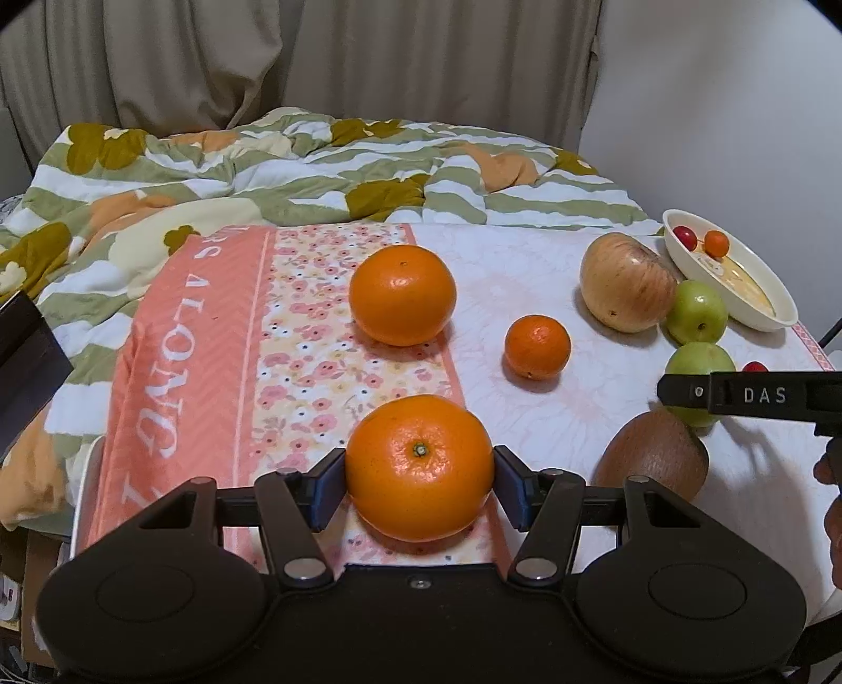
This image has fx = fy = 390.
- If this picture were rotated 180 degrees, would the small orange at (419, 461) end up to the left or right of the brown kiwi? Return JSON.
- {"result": "right"}
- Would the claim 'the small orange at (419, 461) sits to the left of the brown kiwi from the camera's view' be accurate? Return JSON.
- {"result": "yes"}
